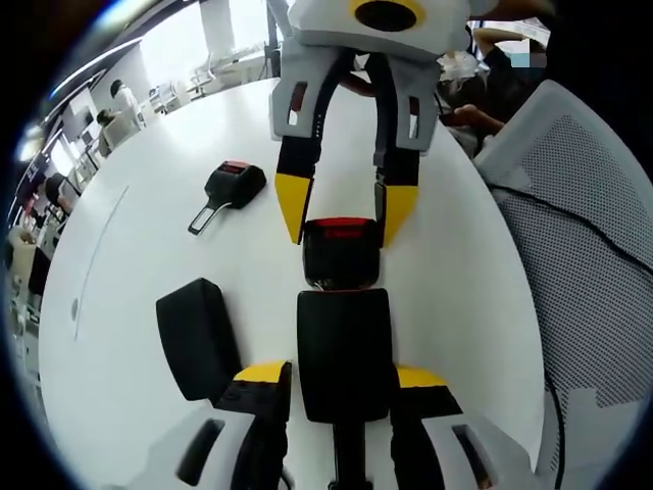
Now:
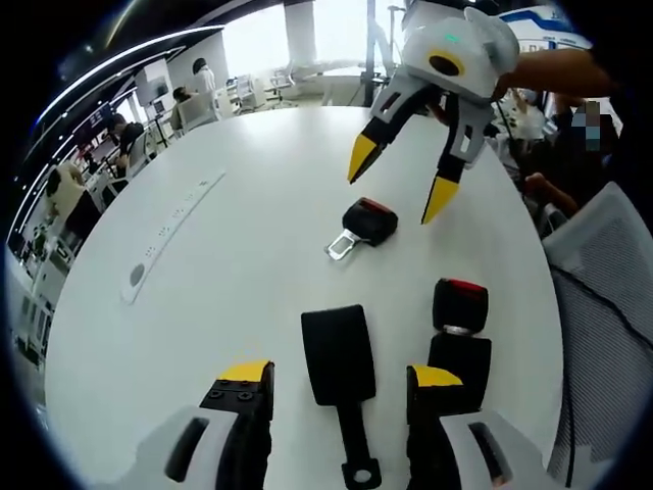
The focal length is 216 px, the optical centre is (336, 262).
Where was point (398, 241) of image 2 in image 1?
[268, 198]
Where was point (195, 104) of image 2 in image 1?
[119, 124]
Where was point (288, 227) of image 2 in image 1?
[167, 218]
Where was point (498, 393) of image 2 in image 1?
[433, 365]
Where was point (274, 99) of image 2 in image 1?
[198, 97]
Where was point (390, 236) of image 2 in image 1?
[259, 195]
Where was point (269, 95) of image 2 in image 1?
[192, 94]
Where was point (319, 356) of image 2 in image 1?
[172, 345]
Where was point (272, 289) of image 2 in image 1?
[153, 285]
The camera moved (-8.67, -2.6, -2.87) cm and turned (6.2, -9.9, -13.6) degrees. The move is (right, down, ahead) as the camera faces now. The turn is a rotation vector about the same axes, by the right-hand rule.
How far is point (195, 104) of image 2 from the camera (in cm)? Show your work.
In image 1: (119, 124)
Lens distortion: too large to triangulate
Estimated depth ~ 132.9 cm
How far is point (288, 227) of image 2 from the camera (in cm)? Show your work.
In image 1: (167, 218)
Lens distortion: too large to triangulate
Estimated depth ~ 25.5 cm
